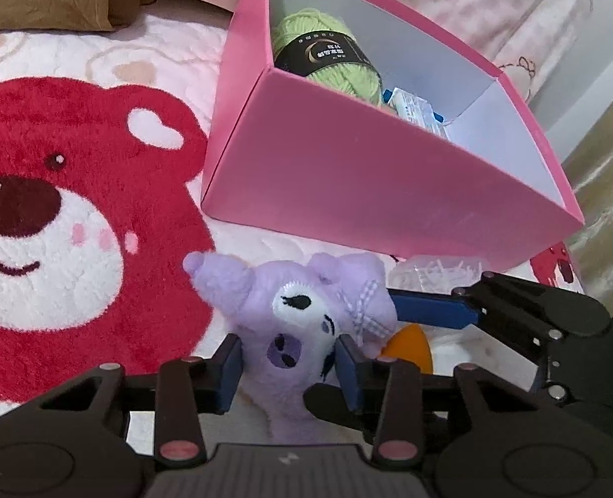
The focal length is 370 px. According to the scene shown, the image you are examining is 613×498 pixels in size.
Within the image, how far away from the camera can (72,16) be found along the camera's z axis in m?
0.200

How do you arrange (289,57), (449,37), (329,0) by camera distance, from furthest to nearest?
(449,37), (329,0), (289,57)

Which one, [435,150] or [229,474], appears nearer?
[229,474]

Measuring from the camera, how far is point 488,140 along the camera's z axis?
0.360m

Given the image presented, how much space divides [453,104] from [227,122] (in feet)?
1.032

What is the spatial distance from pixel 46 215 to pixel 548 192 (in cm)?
37.7

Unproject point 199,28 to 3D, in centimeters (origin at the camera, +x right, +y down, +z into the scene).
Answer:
(-9.7, -20.8, 29.7)

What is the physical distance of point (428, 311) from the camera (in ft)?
0.630

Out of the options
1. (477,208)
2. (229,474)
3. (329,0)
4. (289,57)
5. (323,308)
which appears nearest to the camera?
(229,474)

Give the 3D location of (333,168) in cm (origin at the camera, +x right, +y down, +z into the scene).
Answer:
(1.4, -3.9, 18.0)

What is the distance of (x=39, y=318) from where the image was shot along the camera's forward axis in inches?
5.32

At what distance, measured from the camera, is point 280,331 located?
0.487 feet

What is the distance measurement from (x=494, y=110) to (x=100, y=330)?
0.411m

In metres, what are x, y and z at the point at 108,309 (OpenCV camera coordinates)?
(-0.093, 0.028, 0.156)

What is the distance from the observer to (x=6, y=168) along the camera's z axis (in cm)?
15.3

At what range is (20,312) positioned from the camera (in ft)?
0.430

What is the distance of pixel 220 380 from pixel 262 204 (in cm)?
12.1

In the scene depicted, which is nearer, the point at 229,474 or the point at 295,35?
the point at 229,474

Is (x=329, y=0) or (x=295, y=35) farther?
(x=329, y=0)

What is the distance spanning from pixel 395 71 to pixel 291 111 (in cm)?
25.5

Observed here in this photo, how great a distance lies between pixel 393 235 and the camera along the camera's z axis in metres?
0.242

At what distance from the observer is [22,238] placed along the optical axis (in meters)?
0.146

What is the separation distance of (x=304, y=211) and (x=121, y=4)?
0.251 meters
